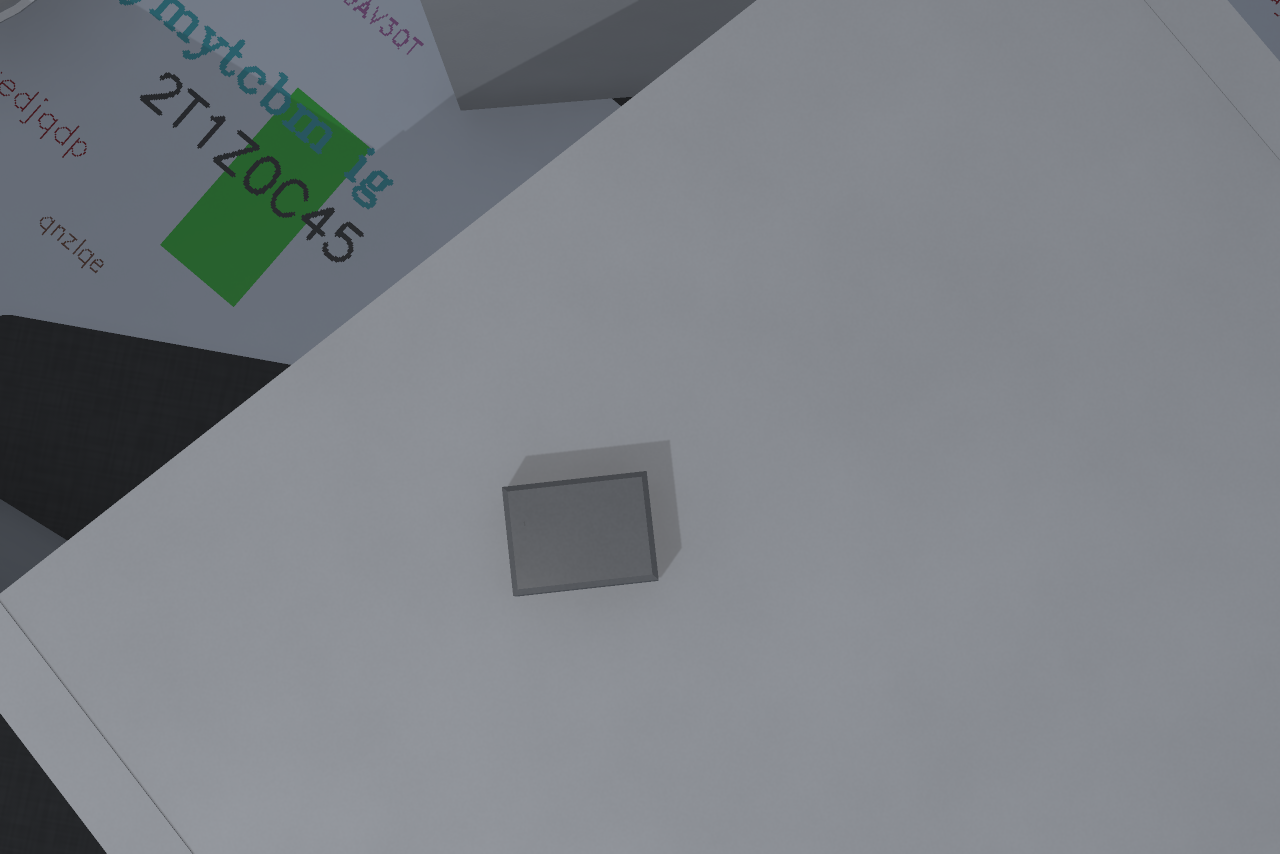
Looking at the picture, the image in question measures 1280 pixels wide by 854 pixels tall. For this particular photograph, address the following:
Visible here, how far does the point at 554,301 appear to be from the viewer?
508 millimetres

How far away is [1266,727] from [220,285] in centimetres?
42.6

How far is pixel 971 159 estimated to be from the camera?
20.11 inches

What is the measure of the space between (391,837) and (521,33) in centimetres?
29.4

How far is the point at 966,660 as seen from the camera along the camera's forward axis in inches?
19.64

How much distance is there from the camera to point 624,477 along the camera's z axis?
491mm

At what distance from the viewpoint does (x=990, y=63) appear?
0.513m

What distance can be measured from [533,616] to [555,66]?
11.15 inches

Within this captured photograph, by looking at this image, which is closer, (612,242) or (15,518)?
(612,242)

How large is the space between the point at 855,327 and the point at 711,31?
224 millimetres

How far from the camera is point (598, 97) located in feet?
2.540

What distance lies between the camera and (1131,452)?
1.652 feet

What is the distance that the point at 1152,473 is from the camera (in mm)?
503

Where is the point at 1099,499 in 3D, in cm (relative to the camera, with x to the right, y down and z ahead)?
(10.9, 1.7, 50.2)

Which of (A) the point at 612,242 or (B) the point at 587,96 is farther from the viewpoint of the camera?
(B) the point at 587,96

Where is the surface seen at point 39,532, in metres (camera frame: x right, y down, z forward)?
(-0.208, 0.037, 0.737)

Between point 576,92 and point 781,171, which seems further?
point 576,92

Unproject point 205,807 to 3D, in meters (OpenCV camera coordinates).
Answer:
(-0.101, 0.089, 0.497)

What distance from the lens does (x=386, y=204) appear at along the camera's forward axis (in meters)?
0.777

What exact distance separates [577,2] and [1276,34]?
0.923 ft

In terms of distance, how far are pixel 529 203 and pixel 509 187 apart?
0.884ft
